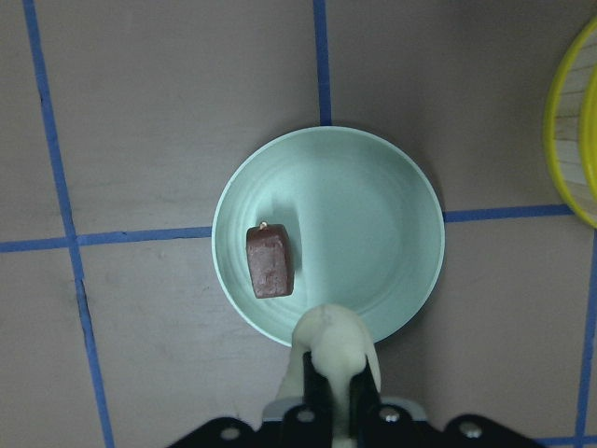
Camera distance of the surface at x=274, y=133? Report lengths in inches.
14.6
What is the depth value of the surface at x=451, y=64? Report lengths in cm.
35.5
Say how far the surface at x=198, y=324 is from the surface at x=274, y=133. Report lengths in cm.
19.5
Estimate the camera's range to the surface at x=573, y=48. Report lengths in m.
0.343
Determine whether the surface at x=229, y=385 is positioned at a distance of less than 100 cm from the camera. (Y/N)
Y.
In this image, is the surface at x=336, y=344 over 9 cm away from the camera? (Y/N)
Y.
